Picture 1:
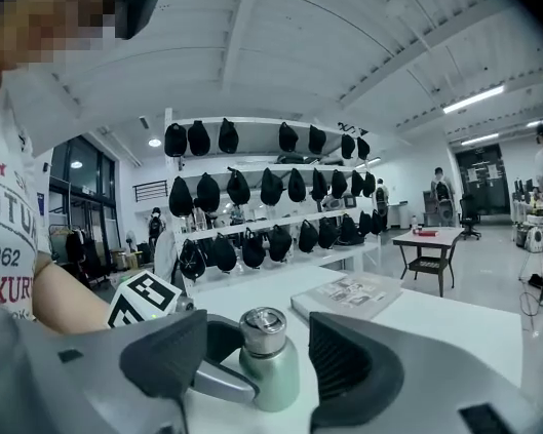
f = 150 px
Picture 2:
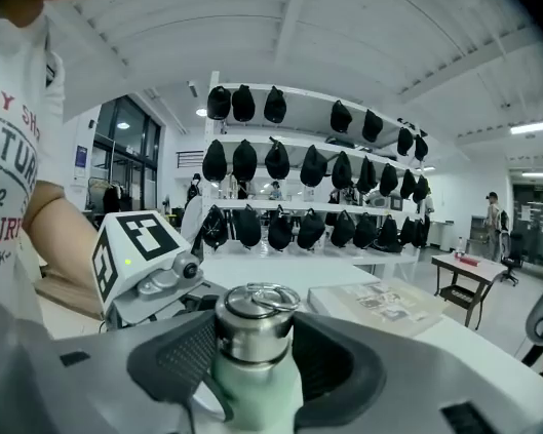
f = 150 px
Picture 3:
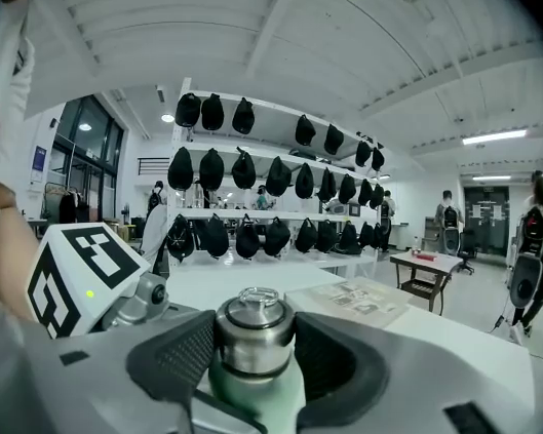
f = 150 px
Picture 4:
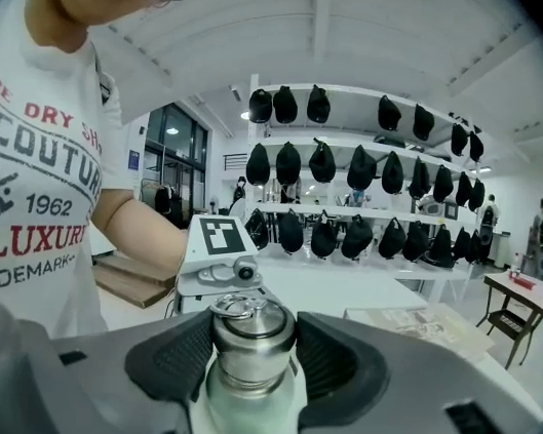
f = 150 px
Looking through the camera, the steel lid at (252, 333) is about 0.06 m away.
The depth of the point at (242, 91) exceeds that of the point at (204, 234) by 3.95 m.
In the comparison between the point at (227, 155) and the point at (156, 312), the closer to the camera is the point at (156, 312).
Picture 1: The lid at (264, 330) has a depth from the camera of 0.13 m.
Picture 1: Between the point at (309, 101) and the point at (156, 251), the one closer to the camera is the point at (156, 251).
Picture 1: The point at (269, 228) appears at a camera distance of 1.23 m.
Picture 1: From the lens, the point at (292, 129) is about 1.30 m away.
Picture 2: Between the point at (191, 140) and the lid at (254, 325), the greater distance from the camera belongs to the point at (191, 140).
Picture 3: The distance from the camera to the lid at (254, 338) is 0.06 m.
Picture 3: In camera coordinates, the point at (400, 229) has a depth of 3.98 m.
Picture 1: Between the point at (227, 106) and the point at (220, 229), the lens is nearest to the point at (220, 229).
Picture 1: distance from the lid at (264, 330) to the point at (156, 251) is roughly 1.57 m
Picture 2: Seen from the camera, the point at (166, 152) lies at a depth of 5.24 m.
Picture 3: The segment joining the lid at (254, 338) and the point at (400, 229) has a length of 5.54 m.
